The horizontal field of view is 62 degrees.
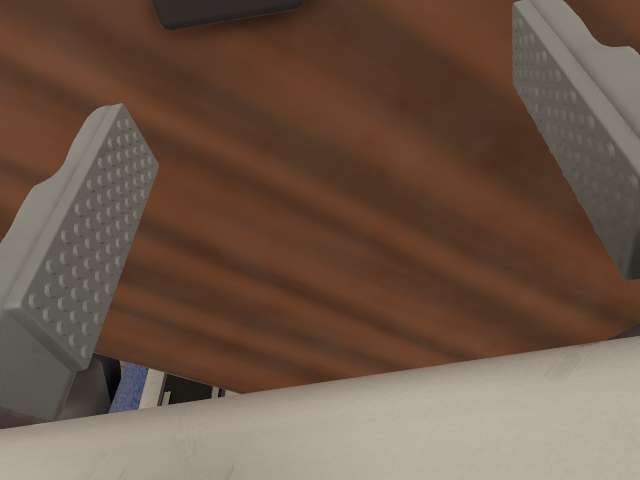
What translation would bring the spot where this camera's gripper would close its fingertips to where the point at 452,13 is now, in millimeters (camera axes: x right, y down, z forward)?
(58, -57, 84)

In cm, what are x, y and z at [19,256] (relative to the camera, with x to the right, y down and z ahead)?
(-5.7, 0.3, 10.0)

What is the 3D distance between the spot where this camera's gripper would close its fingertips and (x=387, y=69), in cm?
11.3

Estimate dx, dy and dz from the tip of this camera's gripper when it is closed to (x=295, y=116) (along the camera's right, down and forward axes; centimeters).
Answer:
(-1.1, -2.1, 11.8)

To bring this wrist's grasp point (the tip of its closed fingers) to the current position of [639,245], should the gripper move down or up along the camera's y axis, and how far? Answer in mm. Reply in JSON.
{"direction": "down", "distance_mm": 40}

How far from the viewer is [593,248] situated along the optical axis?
324 mm

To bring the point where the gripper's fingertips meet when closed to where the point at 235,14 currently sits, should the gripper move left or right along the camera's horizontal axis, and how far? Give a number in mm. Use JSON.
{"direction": "left", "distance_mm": 32}

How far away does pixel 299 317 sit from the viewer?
37.0 cm

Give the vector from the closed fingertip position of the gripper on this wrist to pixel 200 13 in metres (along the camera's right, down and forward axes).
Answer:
(-0.046, -0.049, 0.066)

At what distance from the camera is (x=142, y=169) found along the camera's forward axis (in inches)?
5.72

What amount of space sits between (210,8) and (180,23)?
0.046 ft

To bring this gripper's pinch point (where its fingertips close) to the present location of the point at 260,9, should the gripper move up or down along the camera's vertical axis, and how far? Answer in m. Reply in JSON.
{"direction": "up", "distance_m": 0.051}

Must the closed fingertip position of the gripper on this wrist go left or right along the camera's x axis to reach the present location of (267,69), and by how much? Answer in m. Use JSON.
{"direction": "left", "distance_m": 0.023}

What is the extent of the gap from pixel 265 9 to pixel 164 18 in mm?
40

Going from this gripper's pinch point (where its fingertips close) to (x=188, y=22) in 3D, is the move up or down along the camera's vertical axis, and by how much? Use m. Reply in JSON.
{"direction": "up", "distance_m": 0.047}

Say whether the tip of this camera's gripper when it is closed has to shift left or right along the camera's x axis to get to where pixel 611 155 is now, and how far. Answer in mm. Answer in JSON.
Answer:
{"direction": "right", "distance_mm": 47}

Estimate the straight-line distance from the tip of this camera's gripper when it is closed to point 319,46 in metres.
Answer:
0.105

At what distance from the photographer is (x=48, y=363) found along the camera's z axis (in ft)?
0.330

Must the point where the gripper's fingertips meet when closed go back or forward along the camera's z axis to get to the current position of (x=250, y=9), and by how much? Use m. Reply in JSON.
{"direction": "forward", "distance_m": 0.065}
